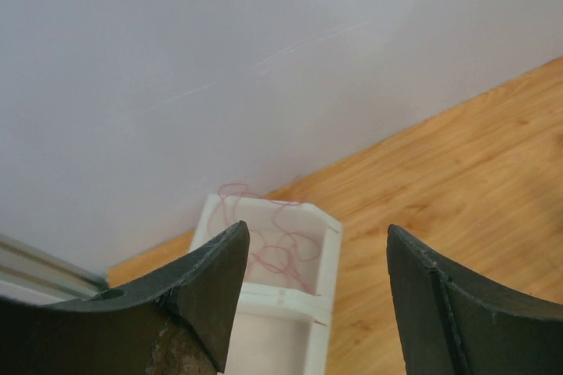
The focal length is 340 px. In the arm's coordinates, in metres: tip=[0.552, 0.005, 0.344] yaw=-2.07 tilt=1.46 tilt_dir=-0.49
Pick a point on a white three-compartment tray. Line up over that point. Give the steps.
White three-compartment tray: pixel (279, 337)
Spot straight below the gripper: (341, 344)
Offset right in the picture: about -0.076 m
Offset up in the picture: about 0.008 m
Picture right, in the arm's axes = (cos(yaw), sin(yaw)) = (cos(-2.07), sin(-2.07)) = (-0.479, -0.878)
Picture up, in the arm's axes = (-sin(yaw), cos(yaw)) = (0.878, -0.479)
Move = offset right * picture right + offset up * picture up = -0.076 * (-0.479, -0.878) + 0.008 * (0.878, -0.479) = (0.043, 0.063) m
Target = tip + move = (0.552, 0.005) + (0.043, 0.063) = (0.595, 0.068) m
Distance to move = sqrt(0.043^2 + 0.063^2) = 0.076 m
Already lined up (within 0.02 m)? 0.076 >= 0.02, so no
